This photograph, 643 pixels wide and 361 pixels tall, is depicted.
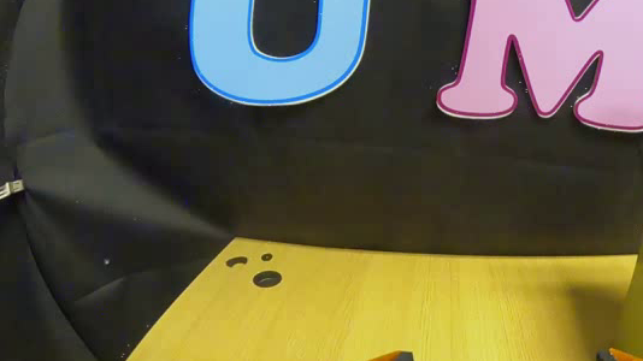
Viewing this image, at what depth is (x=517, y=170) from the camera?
0.536 metres

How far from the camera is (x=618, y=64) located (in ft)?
1.303

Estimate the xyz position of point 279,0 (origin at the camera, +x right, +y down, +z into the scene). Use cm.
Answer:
(-8.6, -28.0, 50.2)

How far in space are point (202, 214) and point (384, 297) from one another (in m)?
0.412

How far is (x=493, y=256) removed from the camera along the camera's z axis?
2.173 ft

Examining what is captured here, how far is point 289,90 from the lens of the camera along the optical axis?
1.830 feet

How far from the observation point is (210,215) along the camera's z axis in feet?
2.554

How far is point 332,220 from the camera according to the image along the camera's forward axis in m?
0.700

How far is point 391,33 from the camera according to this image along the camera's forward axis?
0.484m

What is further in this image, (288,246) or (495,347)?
(288,246)

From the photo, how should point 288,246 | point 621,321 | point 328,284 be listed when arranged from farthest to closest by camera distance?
1. point 288,246
2. point 328,284
3. point 621,321

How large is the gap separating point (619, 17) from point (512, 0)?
0.159m

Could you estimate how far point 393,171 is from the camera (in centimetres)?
60.1

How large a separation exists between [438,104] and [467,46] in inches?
3.99

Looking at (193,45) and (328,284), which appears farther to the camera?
(328,284)

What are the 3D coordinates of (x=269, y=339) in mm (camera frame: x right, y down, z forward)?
(-100, 258, 536)

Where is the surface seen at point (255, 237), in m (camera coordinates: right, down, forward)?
(-0.144, 0.129, 0.800)

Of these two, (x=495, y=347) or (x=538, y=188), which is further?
(x=538, y=188)

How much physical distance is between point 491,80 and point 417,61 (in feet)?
0.354

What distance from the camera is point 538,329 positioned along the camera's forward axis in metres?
0.457

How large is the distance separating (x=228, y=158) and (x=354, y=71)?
28.6cm

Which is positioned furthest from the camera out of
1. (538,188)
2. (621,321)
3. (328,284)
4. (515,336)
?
(328,284)

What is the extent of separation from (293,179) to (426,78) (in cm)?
29.5
